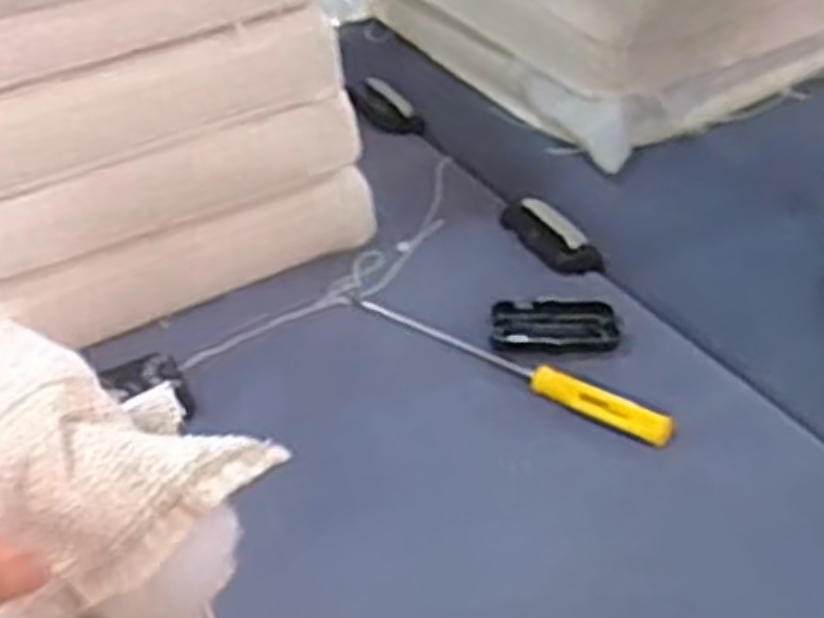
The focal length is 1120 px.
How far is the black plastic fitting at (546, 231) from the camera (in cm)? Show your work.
Edge pixels: (514, 200), (598, 272)
Physical size across the view ≈ 10.7 cm
Apparent size = √((598 − 514)² + (272 − 200)²) = 111 px
Depth = focal length × physical size / apparent size = 1120 × 10.7 / 111 = 108.0 cm
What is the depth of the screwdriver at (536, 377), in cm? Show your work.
Edge pixels: (354, 302), (673, 437)
Physical size across the view ≈ 29.1 cm
Apparent size = √((673 − 354)² + (437 − 302)²) = 346 px
Depth = focal length × physical size / apparent size = 1120 × 29.1 / 346 = 94.2 cm
